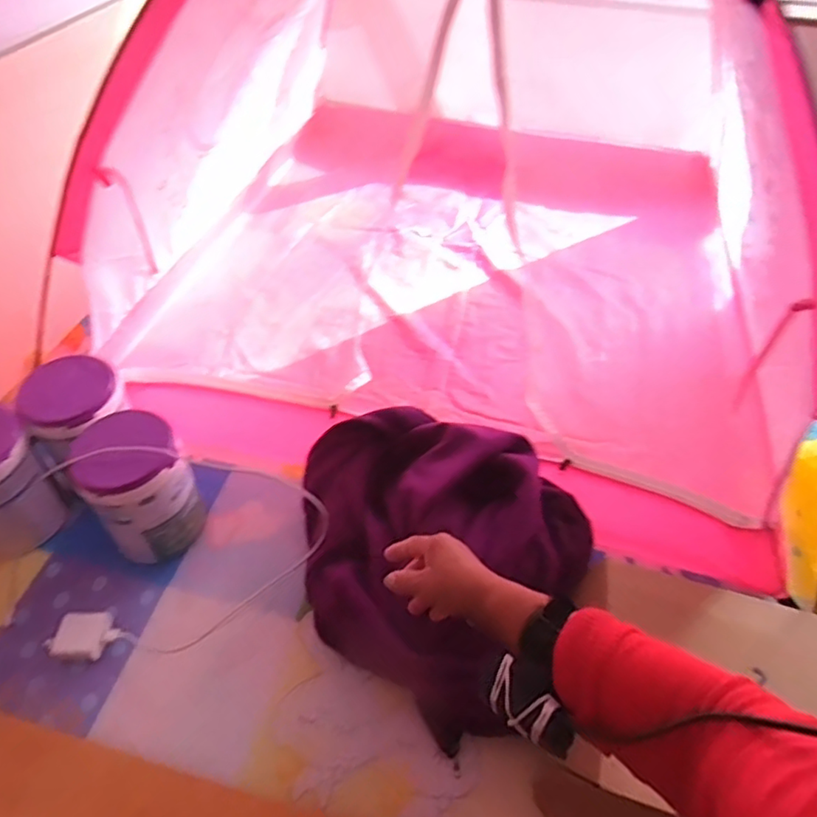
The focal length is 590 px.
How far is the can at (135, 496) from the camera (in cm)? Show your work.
Endpoints: (101, 418), (175, 558)
Real size ≈ 21.6 cm
Apparent size = sqrt((175 - 101)^2 + (558 - 418)^2) = 158 px
Distance = focal length * real size / apparent size = 590 * 21.6 / 158 = 80.7 cm
